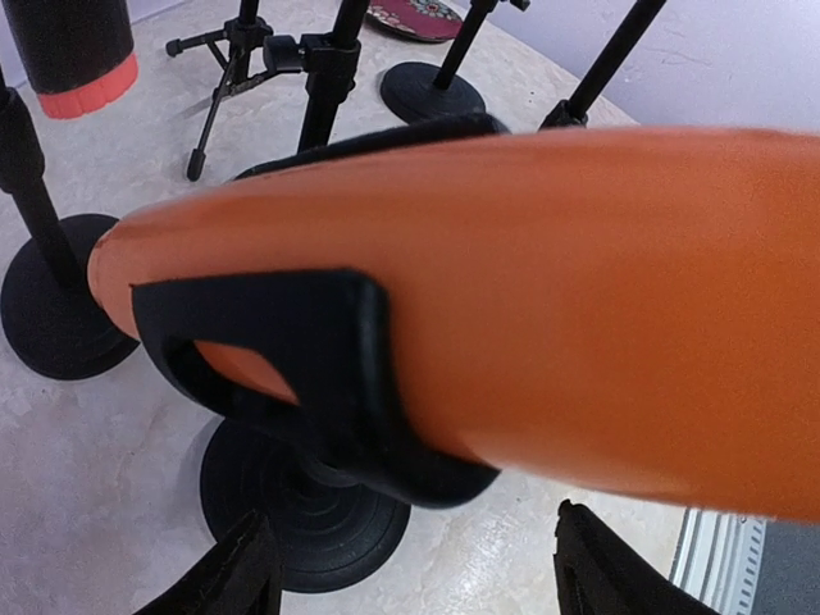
Say someone nudges the stand at (60,333) straight away from the middle of the picture. Would it slide right or left? Return JSON.
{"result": "left"}

To measure how far the microphone at (74,45) is from the gripper, holding the tape's zero end at the gripper, which way would the tape run as seen from the camera, left or right? Return JSON.
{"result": "left"}

Moving sideways, through which edge could the stand at (60,333) leave the frame after the shorter trip: right or left? Return JSON.
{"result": "left"}

